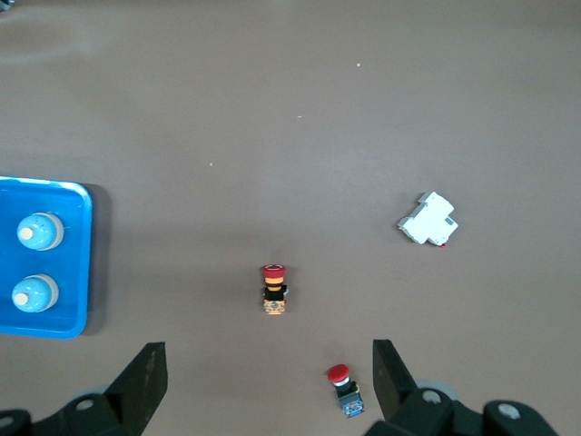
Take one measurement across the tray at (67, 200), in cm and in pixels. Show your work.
Physical size ≈ 26.4 cm
Edge pixels: (46, 180), (46, 337)
Size in the image = 337 - 180 = 157 px
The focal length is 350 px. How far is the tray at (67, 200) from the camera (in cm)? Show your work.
Depth = focal length × physical size / size in the image = 350 × 26.4 / 157 = 58.9 cm
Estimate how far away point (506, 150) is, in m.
0.576
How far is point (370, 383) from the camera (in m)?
0.605
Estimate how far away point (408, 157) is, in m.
0.582
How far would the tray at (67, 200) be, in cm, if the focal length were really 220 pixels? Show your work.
Depth = focal length × physical size / size in the image = 220 × 26.4 / 157 = 37.0 cm
